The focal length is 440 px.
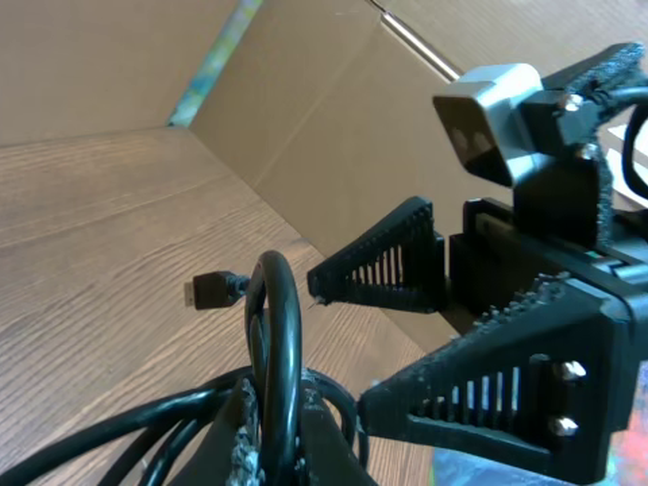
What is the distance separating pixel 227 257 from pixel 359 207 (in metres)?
0.305

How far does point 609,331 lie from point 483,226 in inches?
3.86

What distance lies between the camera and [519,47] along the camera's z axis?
0.743 meters

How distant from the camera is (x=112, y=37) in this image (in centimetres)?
62.2

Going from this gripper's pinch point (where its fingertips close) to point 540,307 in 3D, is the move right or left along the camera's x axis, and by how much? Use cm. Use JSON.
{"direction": "right", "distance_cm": 7.6}

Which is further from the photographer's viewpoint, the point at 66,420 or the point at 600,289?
the point at 66,420

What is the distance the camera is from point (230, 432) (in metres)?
0.066

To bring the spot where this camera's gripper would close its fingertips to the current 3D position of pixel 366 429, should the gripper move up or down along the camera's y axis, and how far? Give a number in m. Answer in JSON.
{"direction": "down", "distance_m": 0.026}

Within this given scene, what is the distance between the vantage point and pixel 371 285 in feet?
0.802

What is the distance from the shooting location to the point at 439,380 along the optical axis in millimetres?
139

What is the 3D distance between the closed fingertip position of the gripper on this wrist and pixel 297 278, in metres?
0.756

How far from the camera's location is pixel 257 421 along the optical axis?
8.1 cm

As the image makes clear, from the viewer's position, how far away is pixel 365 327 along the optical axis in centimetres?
88.1

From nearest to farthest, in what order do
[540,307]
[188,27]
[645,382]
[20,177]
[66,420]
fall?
[540,307] < [66,420] < [20,177] < [188,27] < [645,382]

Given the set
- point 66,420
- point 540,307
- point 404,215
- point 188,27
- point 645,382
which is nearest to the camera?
point 540,307

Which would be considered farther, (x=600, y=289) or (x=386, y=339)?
(x=386, y=339)

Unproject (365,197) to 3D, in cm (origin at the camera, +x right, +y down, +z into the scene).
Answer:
(8.1, -9.2, 90.3)

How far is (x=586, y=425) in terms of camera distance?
0.140 meters

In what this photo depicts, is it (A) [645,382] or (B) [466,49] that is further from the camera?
(A) [645,382]

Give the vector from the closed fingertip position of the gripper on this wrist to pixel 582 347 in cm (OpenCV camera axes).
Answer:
(8.5, -0.3, 4.0)

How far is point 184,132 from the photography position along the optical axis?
3.148ft

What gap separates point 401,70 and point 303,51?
0.198m

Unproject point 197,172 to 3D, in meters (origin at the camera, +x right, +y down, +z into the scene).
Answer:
(-0.260, -0.146, 0.883)

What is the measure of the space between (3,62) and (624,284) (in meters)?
0.650

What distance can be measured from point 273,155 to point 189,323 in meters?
0.466

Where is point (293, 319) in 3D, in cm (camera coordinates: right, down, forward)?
(-0.7, 1.6, 9.3)

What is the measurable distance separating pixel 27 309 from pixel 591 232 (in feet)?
1.699
